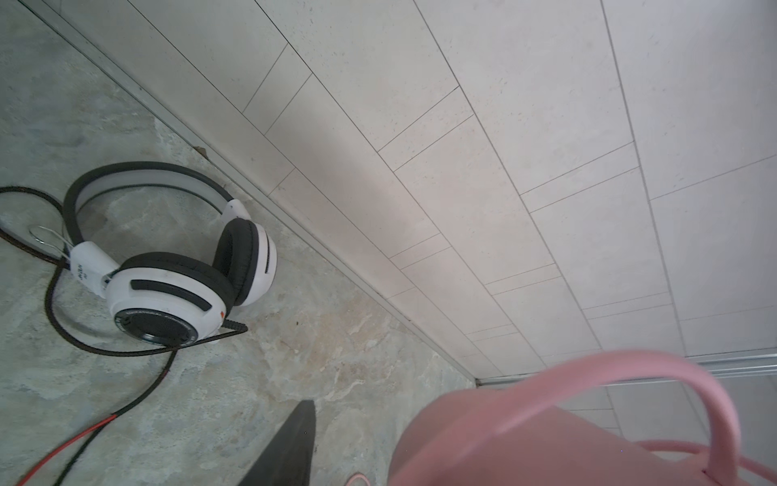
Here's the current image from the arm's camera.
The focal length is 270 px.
Is the width of the white-and-black headset above 460 millimeters? Answer yes or no.
No
Can you tell how far the white-and-black headset is from the camera? Give it in mm. Reply in plain English.
The white-and-black headset has a depth from the camera of 240 millimeters.
